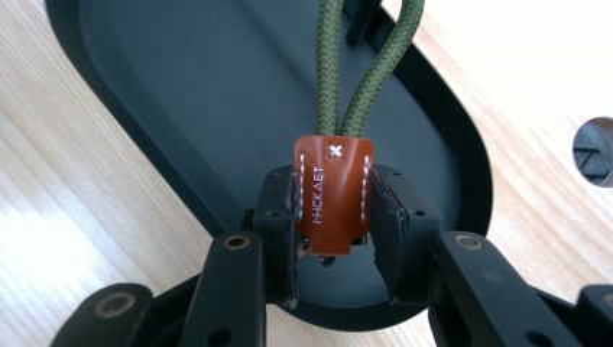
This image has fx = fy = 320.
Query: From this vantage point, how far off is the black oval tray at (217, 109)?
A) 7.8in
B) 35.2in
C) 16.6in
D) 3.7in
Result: A) 7.8in
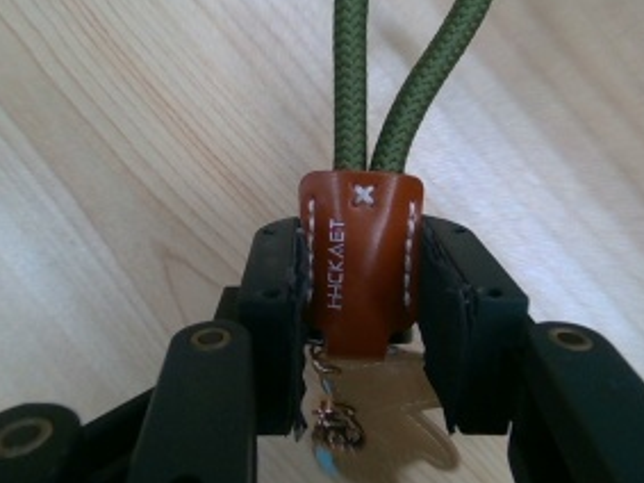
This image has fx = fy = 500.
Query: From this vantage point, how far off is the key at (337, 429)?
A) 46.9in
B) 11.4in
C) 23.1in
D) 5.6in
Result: D) 5.6in
